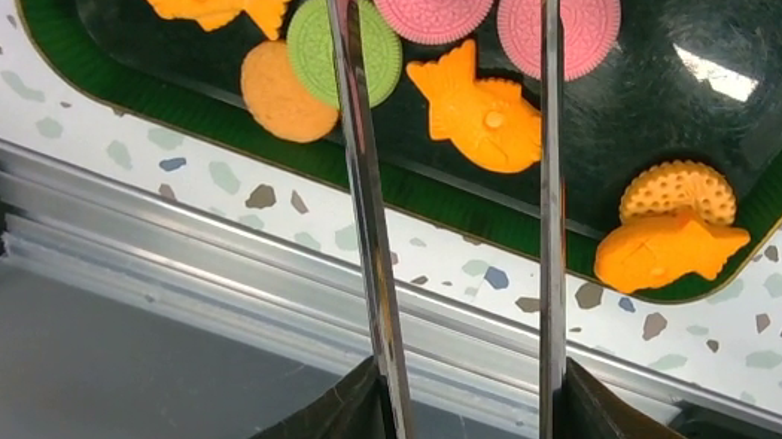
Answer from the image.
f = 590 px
To remove the part of the tray at [744, 23] from the shot by discarding one half, right or left, which half goes? right
Camera's-eye view: which sideways move, left or right, would risk hitting the green round? left
